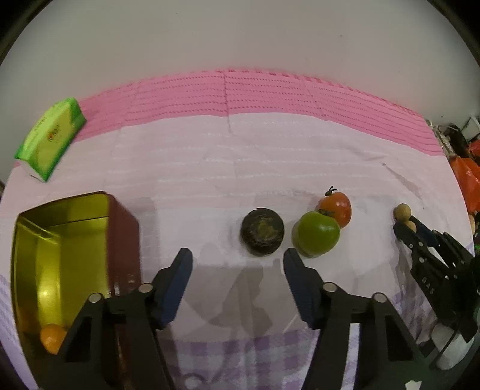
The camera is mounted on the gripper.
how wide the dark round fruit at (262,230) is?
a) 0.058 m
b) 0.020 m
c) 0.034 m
c) 0.034 m
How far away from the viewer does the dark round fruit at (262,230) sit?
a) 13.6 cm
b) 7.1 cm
a) 13.6 cm
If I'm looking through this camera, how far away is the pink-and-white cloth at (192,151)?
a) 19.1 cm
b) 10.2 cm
a) 19.1 cm
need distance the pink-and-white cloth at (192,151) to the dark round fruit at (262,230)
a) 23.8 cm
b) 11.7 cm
b) 11.7 cm
